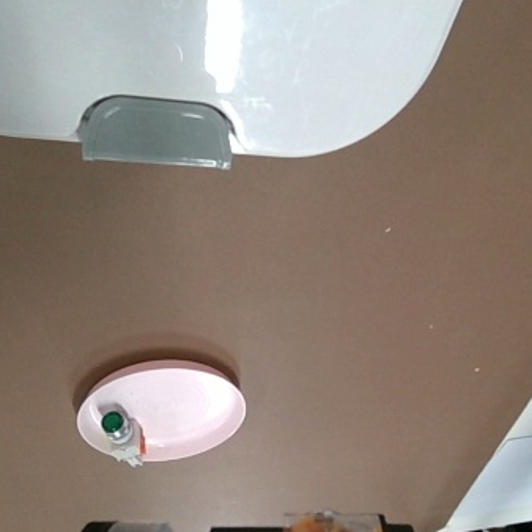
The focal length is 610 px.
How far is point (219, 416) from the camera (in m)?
0.70
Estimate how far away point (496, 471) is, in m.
1.03
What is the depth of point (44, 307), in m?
0.53
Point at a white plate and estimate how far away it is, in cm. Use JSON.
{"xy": [189, 408], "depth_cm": 68.3}
